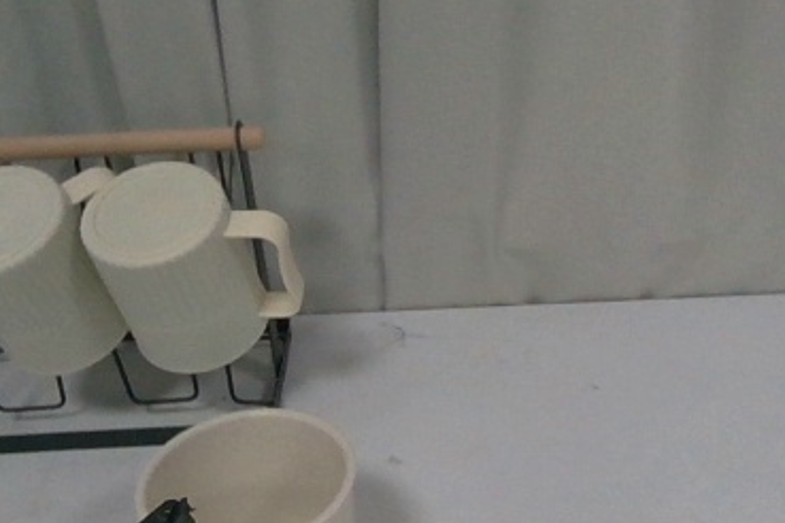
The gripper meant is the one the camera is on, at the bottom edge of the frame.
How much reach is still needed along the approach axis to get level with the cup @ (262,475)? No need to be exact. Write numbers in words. two hundred fifty-one millimetres
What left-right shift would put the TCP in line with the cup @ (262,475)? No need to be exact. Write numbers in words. left ninety-six millimetres
